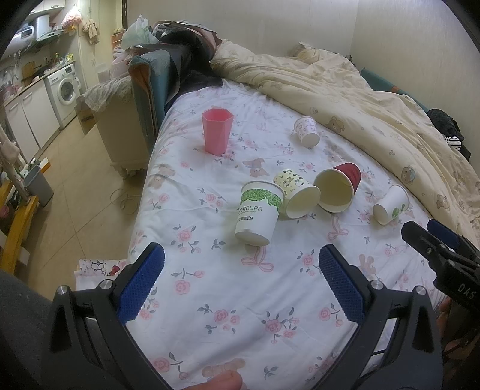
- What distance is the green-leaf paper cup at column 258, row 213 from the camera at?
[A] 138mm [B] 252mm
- B
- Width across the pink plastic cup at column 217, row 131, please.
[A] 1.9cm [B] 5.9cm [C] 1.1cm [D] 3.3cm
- B
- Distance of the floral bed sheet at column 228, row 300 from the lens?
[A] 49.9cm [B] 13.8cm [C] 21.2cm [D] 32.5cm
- C
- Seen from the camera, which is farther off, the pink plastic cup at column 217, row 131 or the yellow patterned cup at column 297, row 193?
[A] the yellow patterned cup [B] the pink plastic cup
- B
